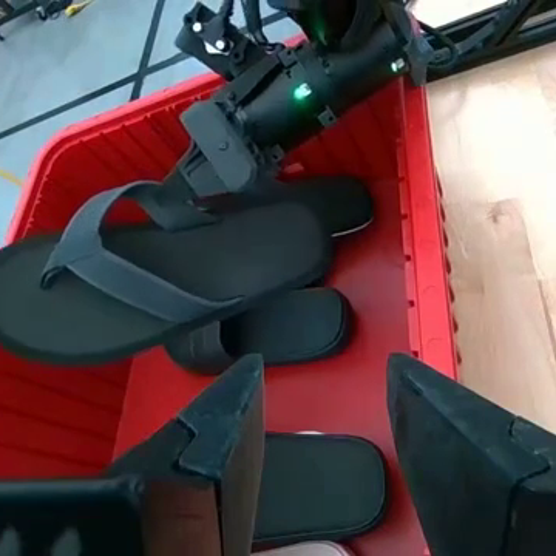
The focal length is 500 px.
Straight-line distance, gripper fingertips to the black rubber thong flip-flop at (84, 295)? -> Approximately 0.311 meters
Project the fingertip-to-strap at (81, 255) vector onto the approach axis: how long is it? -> Approximately 0.251 meters
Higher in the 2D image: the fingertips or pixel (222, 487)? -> The fingertips
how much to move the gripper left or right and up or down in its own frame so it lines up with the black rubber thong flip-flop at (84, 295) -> 0.158 meters left; 0.083 meters down
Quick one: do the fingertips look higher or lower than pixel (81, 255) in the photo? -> Lower
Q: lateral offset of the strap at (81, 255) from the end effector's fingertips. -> 0.155 meters left
